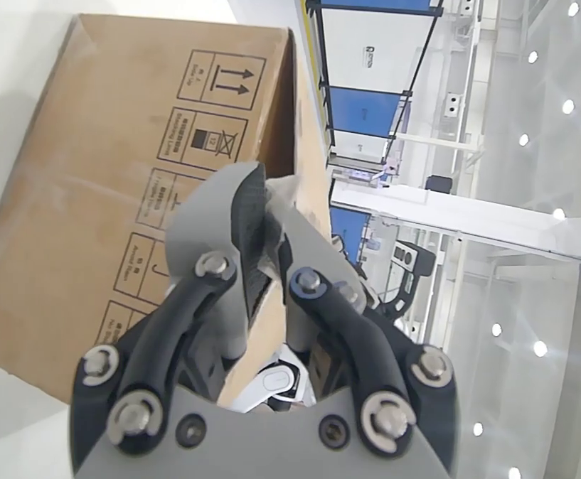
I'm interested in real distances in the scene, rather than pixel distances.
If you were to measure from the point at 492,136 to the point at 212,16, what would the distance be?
6.647 meters

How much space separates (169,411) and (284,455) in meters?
0.022

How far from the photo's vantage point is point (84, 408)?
6.6 cm

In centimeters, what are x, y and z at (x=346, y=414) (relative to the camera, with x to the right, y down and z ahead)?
(1.0, 3.2, 6.7)

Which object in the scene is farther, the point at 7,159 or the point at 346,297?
the point at 7,159

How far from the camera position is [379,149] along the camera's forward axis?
17.497ft

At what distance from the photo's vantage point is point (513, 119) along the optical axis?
225.92 inches

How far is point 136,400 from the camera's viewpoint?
63 millimetres

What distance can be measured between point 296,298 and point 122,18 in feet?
0.739

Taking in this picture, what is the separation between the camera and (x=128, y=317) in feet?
0.581

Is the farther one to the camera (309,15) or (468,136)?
(468,136)

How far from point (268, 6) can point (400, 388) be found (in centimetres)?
243.6

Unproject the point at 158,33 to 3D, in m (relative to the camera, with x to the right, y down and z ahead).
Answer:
(-0.083, -0.130, 0.191)

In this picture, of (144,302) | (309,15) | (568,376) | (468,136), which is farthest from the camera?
(468,136)

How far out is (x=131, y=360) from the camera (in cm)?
7.2

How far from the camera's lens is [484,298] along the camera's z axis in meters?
6.560

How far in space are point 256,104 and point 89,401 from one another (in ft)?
0.508

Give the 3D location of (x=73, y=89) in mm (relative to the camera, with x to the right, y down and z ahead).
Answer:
(-142, -97, 198)

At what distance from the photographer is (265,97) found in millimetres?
178

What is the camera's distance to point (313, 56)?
333.7 centimetres

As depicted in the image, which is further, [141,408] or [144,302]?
[144,302]

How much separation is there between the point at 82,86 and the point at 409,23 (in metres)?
3.275

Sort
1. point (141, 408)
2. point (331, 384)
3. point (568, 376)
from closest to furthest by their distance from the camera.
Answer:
point (141, 408), point (331, 384), point (568, 376)
